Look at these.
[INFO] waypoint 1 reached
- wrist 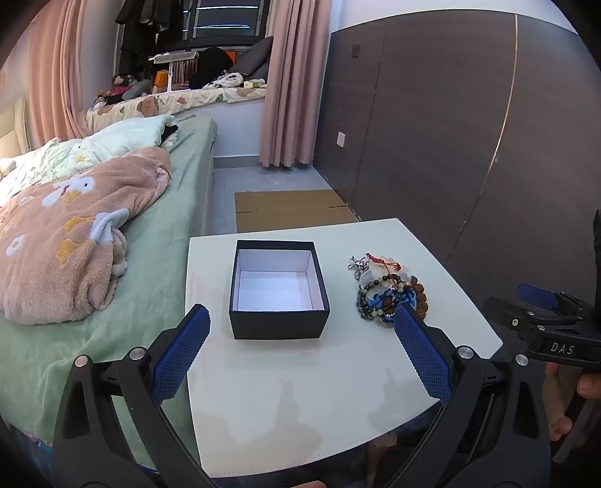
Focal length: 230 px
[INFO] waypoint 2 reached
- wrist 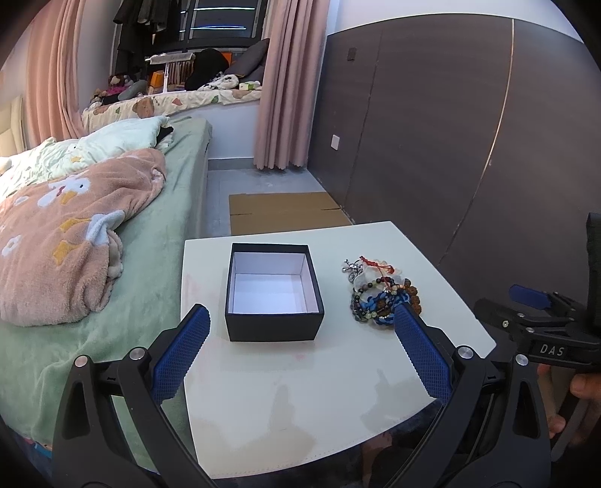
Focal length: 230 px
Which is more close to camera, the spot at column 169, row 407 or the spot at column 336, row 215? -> The spot at column 169, row 407
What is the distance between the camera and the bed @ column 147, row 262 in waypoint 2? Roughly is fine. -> 0.33 m
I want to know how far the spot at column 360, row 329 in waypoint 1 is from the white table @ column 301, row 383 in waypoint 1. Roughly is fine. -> 0.11 m
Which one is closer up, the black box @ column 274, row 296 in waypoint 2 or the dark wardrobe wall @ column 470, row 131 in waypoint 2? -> The black box
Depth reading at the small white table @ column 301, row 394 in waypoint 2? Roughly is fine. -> 0.21 m
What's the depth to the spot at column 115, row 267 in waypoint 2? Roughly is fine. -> 0.29 m
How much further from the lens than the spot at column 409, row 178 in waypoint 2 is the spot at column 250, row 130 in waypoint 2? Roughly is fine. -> 0.75 m
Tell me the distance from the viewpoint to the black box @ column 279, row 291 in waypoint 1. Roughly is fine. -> 0.32 m
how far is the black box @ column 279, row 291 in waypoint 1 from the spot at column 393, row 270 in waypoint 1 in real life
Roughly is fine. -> 0.18 m
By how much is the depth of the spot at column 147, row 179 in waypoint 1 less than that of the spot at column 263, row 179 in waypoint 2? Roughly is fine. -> 1.21 m
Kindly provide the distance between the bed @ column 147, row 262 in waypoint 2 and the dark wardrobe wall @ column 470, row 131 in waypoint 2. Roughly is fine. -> 0.95 m
